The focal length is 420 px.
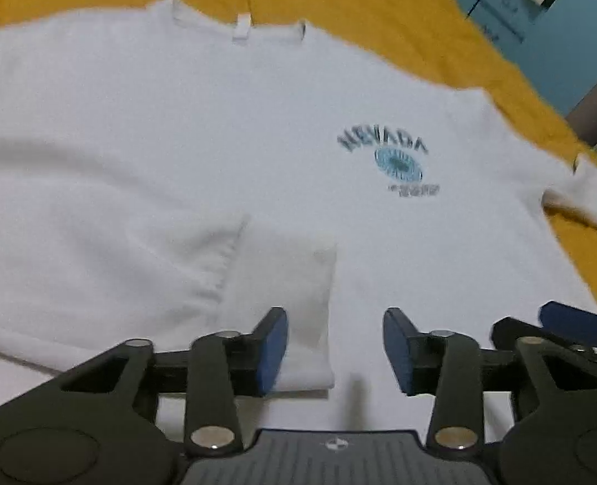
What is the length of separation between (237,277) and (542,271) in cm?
28.6

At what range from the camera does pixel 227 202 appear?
0.258 metres

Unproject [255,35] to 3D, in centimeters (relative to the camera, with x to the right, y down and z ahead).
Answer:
(-5.0, -22.0, 40.3)

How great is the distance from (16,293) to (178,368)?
0.413 ft

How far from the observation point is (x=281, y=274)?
232 millimetres

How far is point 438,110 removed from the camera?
44.7 centimetres

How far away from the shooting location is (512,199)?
0.393 metres

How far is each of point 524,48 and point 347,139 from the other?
67.59 inches

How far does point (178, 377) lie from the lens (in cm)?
9.5

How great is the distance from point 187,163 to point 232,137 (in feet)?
0.157

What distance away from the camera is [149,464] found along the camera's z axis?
2.16 inches

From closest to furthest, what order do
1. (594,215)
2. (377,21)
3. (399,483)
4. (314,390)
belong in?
(399,483)
(314,390)
(594,215)
(377,21)

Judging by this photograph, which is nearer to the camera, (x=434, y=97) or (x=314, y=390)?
(x=314, y=390)

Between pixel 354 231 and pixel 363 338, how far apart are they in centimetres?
8.1

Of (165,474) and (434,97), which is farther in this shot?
(434,97)

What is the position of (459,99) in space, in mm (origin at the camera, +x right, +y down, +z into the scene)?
(207, -186, 484)

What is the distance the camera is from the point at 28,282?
0.557 ft

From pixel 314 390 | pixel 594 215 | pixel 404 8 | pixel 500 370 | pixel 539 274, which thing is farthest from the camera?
pixel 404 8

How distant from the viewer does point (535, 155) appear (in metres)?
0.470

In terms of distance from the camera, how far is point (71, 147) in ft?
0.758

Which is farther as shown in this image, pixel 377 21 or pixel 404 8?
pixel 404 8

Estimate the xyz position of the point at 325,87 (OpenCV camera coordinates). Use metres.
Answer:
(0.025, -0.151, 0.383)

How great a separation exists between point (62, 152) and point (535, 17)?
6.363 ft
